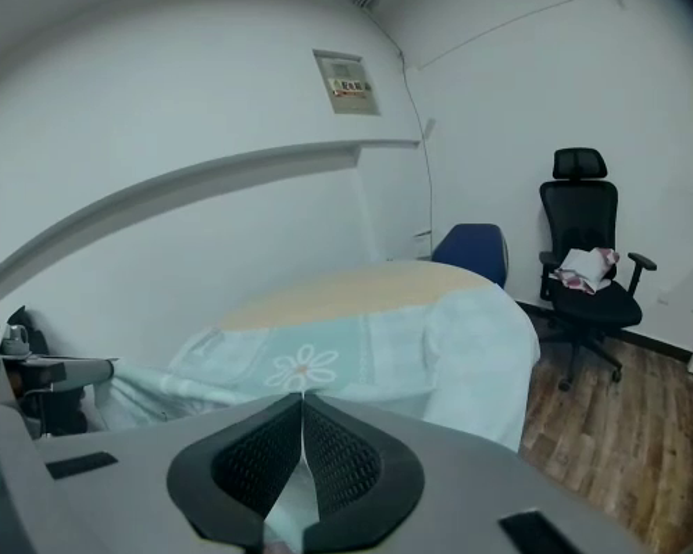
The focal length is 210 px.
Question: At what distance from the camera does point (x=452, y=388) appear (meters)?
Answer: 0.271 meters

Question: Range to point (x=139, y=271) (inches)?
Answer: 31.1 inches

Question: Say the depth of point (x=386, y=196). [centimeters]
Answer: 153.5 centimeters

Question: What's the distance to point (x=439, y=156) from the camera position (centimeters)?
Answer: 154.6 centimeters

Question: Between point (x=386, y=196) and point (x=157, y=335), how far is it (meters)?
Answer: 1.779 meters

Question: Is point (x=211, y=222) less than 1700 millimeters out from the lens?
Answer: yes

